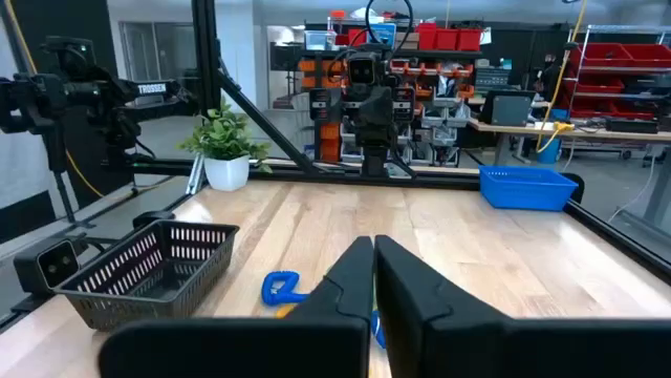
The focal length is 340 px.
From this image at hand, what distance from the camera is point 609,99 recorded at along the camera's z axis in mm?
3708

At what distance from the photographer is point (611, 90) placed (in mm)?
3657

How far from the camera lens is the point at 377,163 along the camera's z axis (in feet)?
2.462

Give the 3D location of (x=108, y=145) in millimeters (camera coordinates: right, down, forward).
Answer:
(-533, -105, 784)

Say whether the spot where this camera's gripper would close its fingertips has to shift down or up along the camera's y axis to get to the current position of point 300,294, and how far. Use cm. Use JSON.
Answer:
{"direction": "down", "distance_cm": 9.4}

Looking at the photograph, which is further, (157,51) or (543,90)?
(157,51)

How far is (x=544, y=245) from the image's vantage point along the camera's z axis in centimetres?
51.1

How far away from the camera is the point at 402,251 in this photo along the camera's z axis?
90mm

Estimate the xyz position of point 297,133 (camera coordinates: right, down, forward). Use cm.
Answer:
(-34.8, -49.6, 297.7)

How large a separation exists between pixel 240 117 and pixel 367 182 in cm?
30.6

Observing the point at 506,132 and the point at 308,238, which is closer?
the point at 308,238

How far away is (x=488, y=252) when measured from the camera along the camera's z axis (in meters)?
0.487

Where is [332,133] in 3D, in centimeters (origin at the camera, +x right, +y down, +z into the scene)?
(-3.4, -48.0, 287.8)

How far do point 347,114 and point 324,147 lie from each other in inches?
91.41

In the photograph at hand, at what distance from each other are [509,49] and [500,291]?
4.122 m

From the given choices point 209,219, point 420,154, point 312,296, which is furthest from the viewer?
point 420,154

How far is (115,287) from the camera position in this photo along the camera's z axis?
359 mm

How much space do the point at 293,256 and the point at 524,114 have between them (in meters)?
2.324

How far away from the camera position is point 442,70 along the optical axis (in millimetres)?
2192

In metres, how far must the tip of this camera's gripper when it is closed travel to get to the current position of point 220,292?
0.327

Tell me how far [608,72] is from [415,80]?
9.628ft

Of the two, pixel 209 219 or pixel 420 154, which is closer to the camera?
pixel 209 219

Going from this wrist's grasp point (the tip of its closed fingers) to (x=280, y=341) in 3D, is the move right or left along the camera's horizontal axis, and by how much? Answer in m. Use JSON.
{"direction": "left", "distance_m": 0.016}

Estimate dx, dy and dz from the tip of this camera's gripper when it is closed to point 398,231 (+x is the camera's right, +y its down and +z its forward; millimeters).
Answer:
(90, 47, 438)

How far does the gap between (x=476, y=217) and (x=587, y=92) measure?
4.112 m

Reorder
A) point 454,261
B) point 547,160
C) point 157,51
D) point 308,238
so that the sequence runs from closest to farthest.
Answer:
point 454,261 → point 308,238 → point 547,160 → point 157,51

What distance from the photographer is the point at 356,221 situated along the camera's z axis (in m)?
0.578
